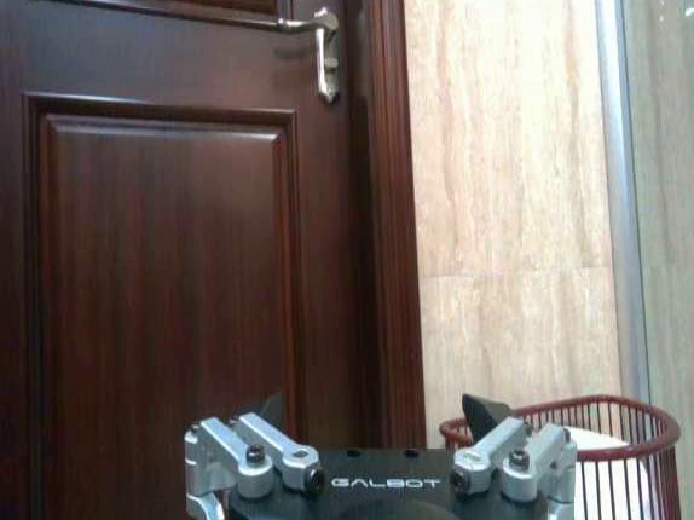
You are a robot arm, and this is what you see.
sensor-to-pixel (158, 232) distance (centimetres): 68.6
pixel (138, 13) z distance from camera (centimetres): 70.6
pixel (630, 435) distance to camera (centimetres): 70.9
pixel (618, 162) camera depth (centimetres): 82.2
